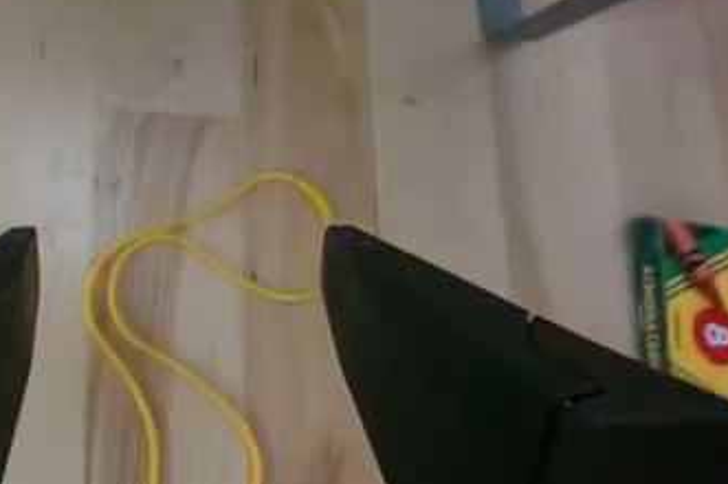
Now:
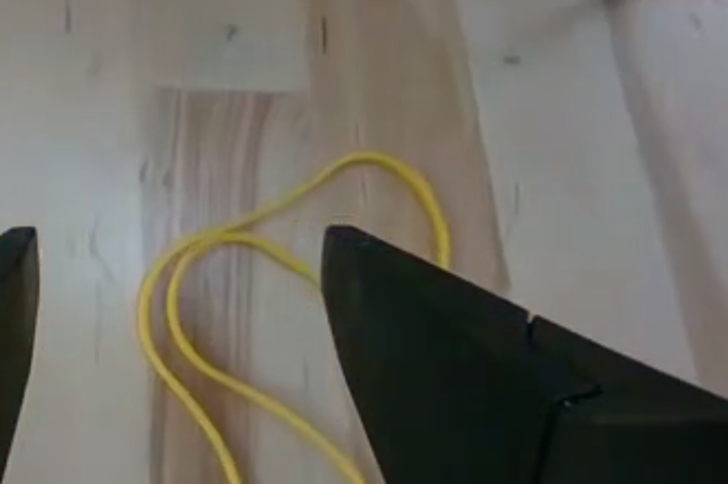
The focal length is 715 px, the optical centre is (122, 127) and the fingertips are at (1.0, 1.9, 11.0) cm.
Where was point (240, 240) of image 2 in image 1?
[171, 240]
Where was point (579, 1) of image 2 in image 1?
[469, 51]
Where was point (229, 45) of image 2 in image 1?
[176, 73]
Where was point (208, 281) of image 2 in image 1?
[143, 271]
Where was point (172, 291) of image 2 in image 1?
[112, 279]
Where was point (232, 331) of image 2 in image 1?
[158, 312]
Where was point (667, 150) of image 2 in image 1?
[520, 185]
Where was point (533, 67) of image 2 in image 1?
[426, 108]
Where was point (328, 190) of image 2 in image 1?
[246, 202]
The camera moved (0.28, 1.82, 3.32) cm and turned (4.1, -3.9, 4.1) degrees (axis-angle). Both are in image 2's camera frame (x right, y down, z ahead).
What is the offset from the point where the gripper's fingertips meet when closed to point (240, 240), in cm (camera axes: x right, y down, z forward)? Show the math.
Match in image 1: (171, 240)
Lens distortion: small
With the camera's turn undone = (171, 240) rotated by (-4.1, 3.9, -4.1) degrees = (231, 288)
Shift in y = 288 - 240 = 48 px
Pixels from centre = 288 - 127 = 161 px
Depth = (focal length * move down - pixels from centre * move ahead) / shift = (715 * 1.82 - 161 * 3.32) / 48 = (1301.3 - 534.52) / 48 = 766.78 / 48 = 16.0 cm
Right of the camera = (x - centre x) * depth / focal length = (240 - 122) * 16.0 / 715 = 2.6 cm
Down from the camera = (y - centre y) * depth / focal length = (240 - 127) * 16.0 / 715 = 2.5 cm
From the fingertips = (right, down, depth) - fingertips = (2.6, 2.5, 16.0) - (1.0, 1.9, 11.0) = (1.6, 0.6, 5.0) cm
Would closing now pinch that exact spot? no
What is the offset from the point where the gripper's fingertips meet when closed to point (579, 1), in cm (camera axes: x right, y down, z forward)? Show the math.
Match in image 1: (469, 51)
Lens distortion: small
With the camera's turn undone = (469, 51) rotated by (-4.1, 3.9, -4.1) degrees = (524, 74)
Shift in y = 74 - 1 = 73 px
Pixels from centre = 74 - 127 = -53 px
Depth = (focal length * move down - pixels from centre * move ahead) / shift = (715 * 1.82 - (-53) * 3.32) / 73 = (1301.3 - (-175.96)) / 73 = 1477.26 / 73 = 20.2 cm
Right of the camera = (x - centre x) * depth / focal length = (579 - 122) * 20.2 / 715 = 12.9 cm
Down from the camera = (y - centre y) * depth / focal length = (1 - 127) * 20.2 / 715 = -3.6 cm
From the fingertips = (right, down, depth) - fingertips = (12.9, -3.6, 20.2) - (1.0, 1.9, 11.0) = (11.9, -5.5, 9.2) cm
Would closing now pinch that exact spot? no
